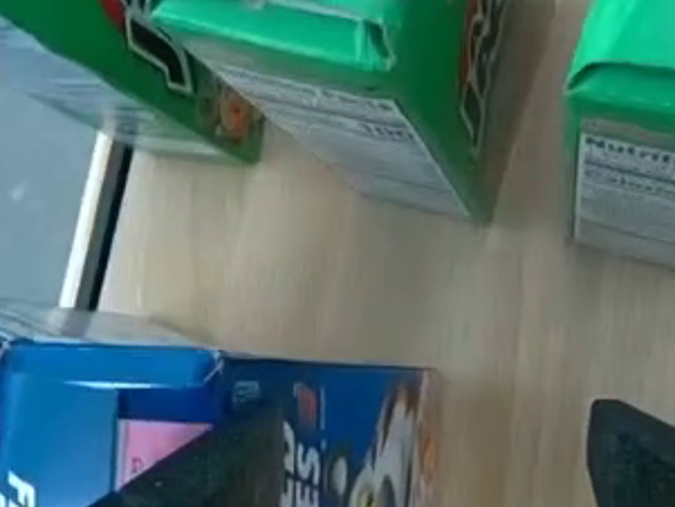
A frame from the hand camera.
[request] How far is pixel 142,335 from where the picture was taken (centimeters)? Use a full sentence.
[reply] Pixel 142,335 appears at a camera distance of 19.2 centimeters.
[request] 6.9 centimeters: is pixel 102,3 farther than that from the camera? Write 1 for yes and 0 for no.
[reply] 1
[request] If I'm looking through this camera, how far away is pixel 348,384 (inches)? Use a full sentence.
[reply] In camera coordinates, pixel 348,384 has a depth of 5.6 inches.
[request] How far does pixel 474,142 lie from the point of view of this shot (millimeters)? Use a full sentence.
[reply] The distance between the lens and pixel 474,142 is 167 millimeters.
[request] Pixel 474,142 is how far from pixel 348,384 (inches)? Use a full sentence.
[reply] Measured point to point, pixel 348,384 and pixel 474,142 are 2.5 inches apart.
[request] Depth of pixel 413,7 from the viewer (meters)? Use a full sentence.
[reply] Looking through the camera, pixel 413,7 is about 0.106 meters away.
